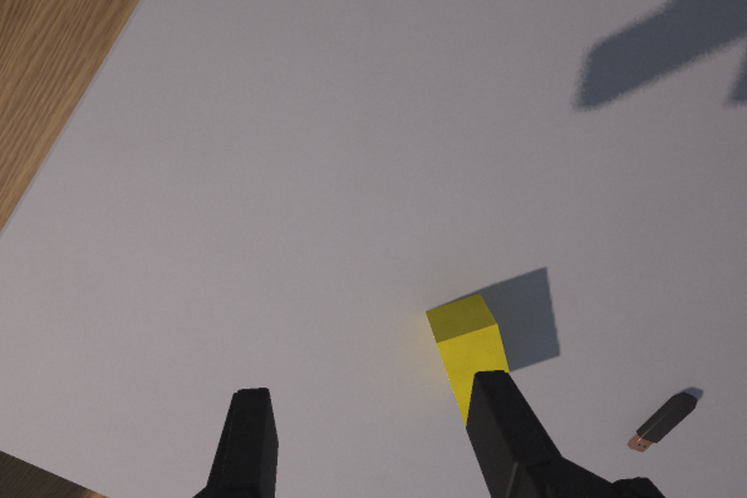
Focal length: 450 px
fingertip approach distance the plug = 10.5 cm
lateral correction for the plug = Right 21.5 cm
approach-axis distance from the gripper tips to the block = 8.9 cm
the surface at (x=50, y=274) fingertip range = 20.1 cm
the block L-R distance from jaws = Right 6.2 cm
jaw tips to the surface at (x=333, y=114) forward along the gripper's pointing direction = 12.5 cm
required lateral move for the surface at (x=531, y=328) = Right
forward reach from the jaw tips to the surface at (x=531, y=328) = 11.8 cm
